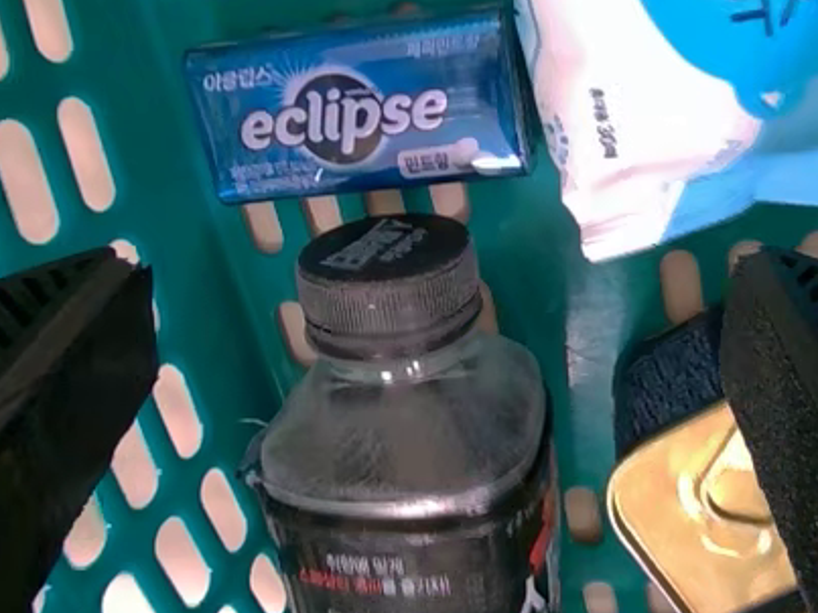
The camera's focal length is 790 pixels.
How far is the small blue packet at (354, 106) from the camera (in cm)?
18.5
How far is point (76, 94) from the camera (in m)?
0.175
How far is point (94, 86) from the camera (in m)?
0.180
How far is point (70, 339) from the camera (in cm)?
9.2
